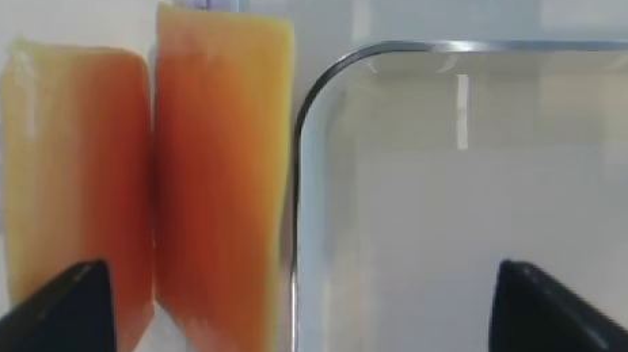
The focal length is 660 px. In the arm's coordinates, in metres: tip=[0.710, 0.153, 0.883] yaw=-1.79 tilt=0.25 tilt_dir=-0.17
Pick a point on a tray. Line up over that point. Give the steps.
Tray: pixel (322, 245)
Where the gripper would land: (300, 187)
Error right in the picture ≈ 0.007 m
Error up in the picture ≈ -0.020 m
Picture right, in the arm's axes = (cos(yaw), sin(yaw)) = (cos(-1.79), sin(-1.79)) = (-0.217, -0.976)
Picture up, in the arm's axes = (-sin(yaw), cos(yaw)) = (0.976, -0.217)
Move = error right × picture right + error up × picture up = 0.007 × (-0.217, -0.976) + (-0.020) × (0.976, -0.217) = (-0.021, -0.002) m
Target = tip + move = (0.710, 0.153) + (-0.021, -0.002) = (0.689, 0.151) m
Length of the move = √((-0.021)² + (-0.002)²) = 0.021 m
Already lined up (within 0.02 m)? 0.021 ≥ 0.02, so no
